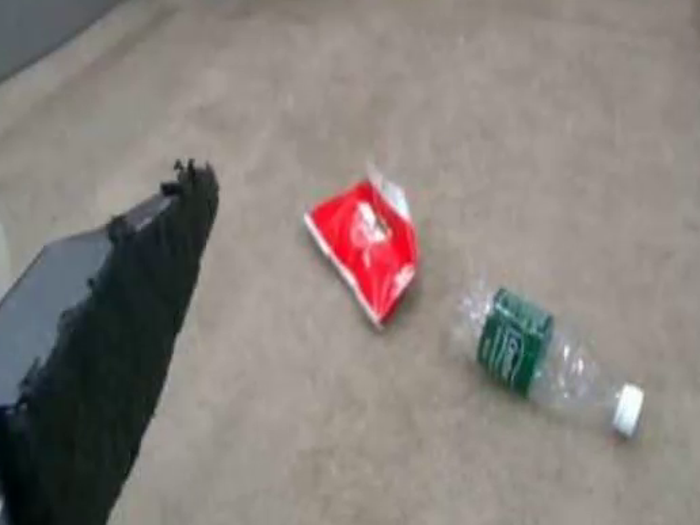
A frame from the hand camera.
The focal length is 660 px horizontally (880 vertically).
Input: How far would I have to move to get from the surface at (314, 83) to the surface at (296, 7) in a straight line?
Output: Around 25.2 cm.
Input: What's the distance from my viewpoint to the surface at (177, 26)?
Output: Around 119.5 cm.
Input: From this vantage point, how far off is the surface at (616, 491)?
Output: Around 53.6 cm.
Input: Estimate depth: the surface at (57, 21).
Output: Around 114.2 cm.
Input: what is distance of the surface at (296, 7) to the camera
Output: Around 123.9 cm.
Input: Compared to the surface at (322, 396), how much farther from the lens is the surface at (314, 83)?
Output: Around 41.3 cm.
